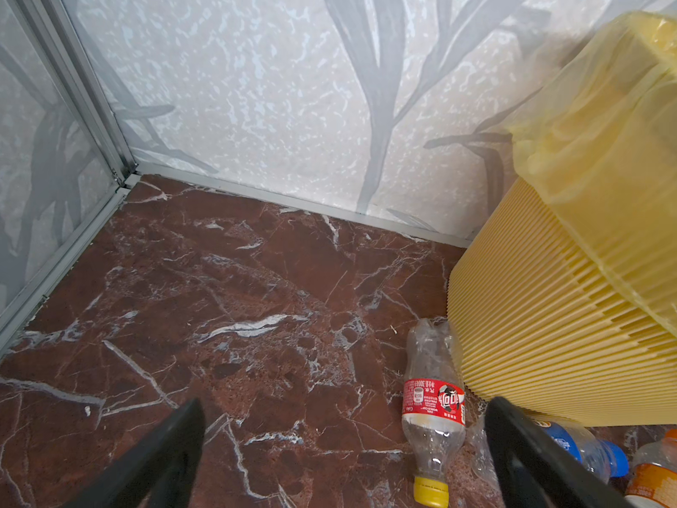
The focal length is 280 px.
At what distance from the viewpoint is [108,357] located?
300 millimetres

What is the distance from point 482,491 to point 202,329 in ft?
1.117

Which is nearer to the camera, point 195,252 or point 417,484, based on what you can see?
point 417,484

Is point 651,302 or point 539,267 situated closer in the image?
point 651,302

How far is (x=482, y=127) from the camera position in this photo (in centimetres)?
35.9

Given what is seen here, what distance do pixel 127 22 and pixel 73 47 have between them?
0.076m

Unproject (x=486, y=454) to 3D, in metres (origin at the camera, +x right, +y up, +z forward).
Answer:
(0.146, -0.184, 0.278)

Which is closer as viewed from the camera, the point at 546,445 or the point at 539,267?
the point at 546,445

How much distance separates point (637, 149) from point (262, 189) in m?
0.446

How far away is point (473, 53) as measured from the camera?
0.988 ft

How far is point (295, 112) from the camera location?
378 millimetres

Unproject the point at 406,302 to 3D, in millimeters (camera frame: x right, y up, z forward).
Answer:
(94, -63, 393)

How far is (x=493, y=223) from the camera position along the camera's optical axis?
12.72 inches

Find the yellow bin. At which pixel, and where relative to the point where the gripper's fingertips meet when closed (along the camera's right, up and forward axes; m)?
(600, 286), offset (0.168, 0.031, 0.085)

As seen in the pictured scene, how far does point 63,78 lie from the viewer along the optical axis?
0.350 m

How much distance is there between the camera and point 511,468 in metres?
0.081

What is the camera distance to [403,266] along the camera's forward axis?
1.396 ft

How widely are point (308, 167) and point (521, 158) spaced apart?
287mm
